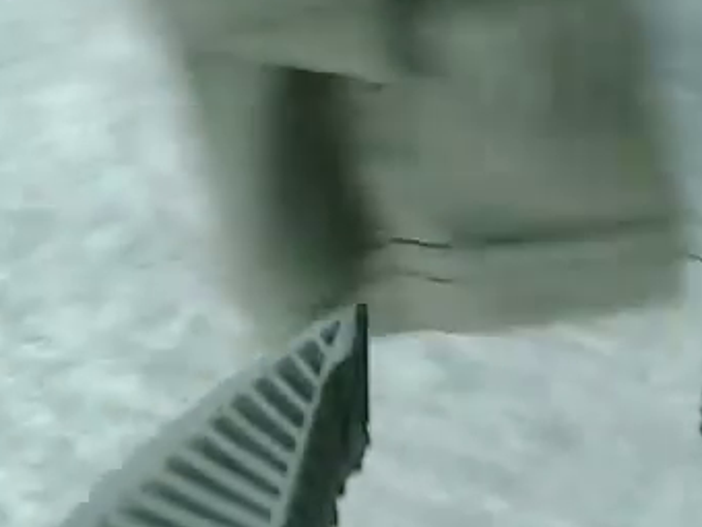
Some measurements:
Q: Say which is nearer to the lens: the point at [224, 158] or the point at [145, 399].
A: The point at [224, 158], it seems.
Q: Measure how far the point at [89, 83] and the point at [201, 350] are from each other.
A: 64 mm or so.
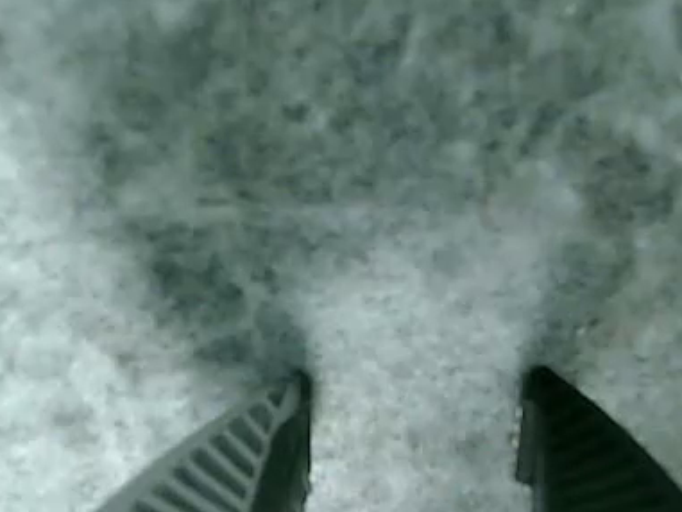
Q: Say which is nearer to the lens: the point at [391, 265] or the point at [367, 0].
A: The point at [367, 0], it seems.
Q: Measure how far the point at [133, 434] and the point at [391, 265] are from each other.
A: 51 mm or so.
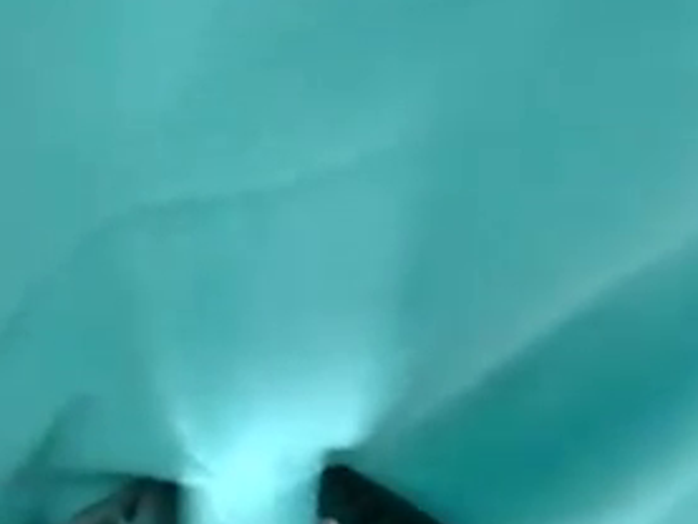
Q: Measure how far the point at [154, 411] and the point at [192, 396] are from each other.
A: 5 mm or so.
